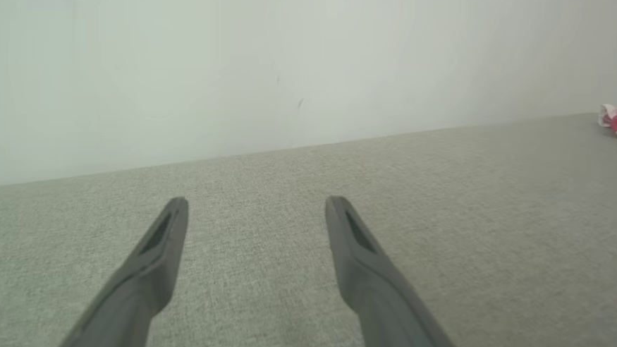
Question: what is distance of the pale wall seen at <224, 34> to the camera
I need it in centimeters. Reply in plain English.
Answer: That's 42.6 centimeters.

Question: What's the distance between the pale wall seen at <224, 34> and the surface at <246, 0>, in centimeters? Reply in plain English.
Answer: Around 4.8 centimeters, point to point.

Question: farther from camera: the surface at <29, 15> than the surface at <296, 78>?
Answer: No.

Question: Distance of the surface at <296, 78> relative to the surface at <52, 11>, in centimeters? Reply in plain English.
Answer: Around 30.5 centimeters, point to point.

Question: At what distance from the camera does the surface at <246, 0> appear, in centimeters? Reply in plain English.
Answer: That's 42.2 centimeters.

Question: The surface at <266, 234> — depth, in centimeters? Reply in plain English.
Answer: Roughly 19.3 centimeters.

